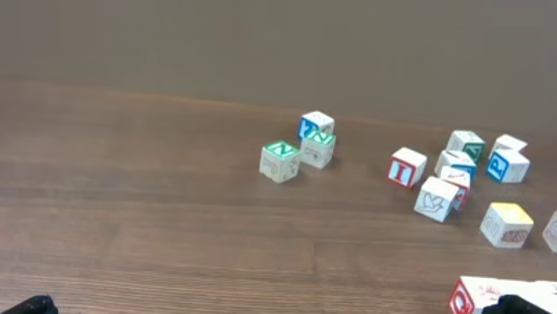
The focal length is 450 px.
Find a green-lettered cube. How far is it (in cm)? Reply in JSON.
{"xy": [279, 159], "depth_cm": 44.8}
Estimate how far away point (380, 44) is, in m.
0.593
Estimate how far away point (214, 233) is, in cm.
38.0
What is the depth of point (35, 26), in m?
0.563
